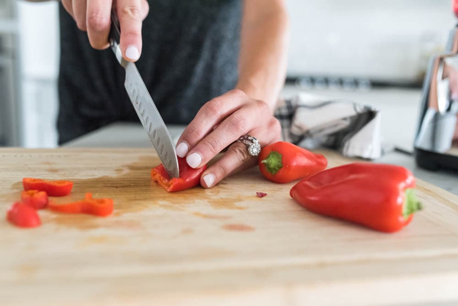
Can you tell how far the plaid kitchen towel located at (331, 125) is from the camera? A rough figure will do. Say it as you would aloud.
ninety-three centimetres

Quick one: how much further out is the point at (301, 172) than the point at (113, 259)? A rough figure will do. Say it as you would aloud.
twenty-three centimetres

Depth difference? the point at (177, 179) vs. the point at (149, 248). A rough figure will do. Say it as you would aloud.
fourteen centimetres

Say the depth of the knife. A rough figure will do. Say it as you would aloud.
seventy-three centimetres

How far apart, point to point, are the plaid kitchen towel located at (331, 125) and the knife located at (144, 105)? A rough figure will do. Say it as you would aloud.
thirty-three centimetres

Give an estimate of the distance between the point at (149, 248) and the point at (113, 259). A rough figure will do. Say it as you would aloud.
four centimetres

